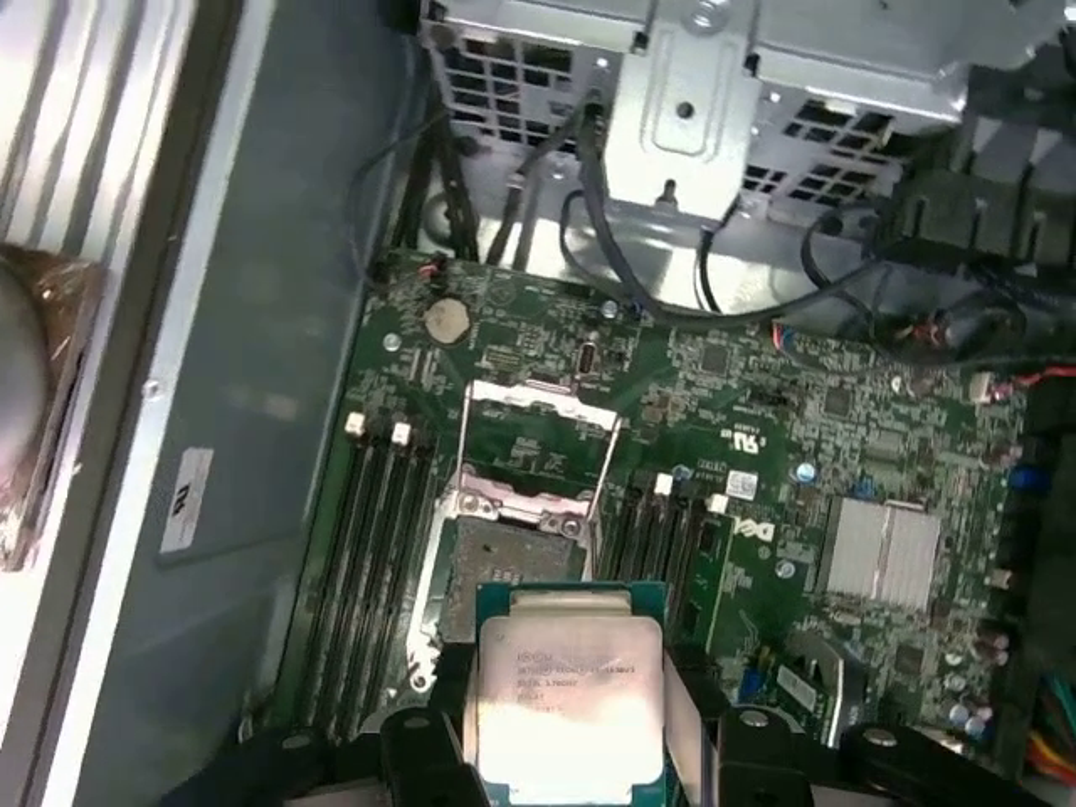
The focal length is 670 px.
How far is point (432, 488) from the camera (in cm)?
30.1
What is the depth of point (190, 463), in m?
0.191
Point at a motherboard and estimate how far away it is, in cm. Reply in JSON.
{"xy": [532, 432], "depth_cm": 30.3}
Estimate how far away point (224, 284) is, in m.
0.174
